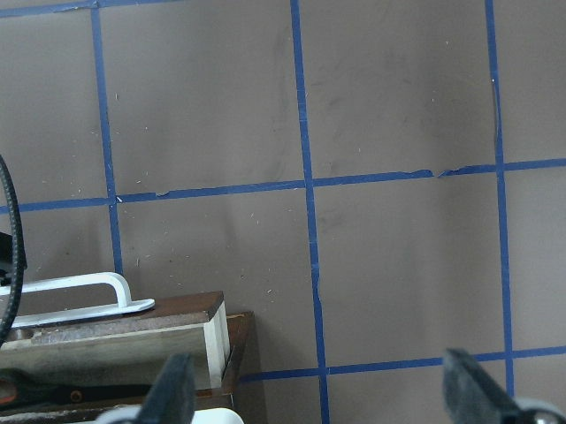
What is the projected distance from the fingertips to the scissors near (52, 394) along the approach direction? No need to be exact. Reply in plain English.
=> Roughly 7 inches ahead of the tips.
is the gripper right of the scissors near (52, 394)
=> Yep.
Along the gripper frame's vertical axis, how far is the scissors near (52, 394) from where the gripper points? No need to be exact. Reply in plain English.
=> That's 5 inches down, gripper frame.
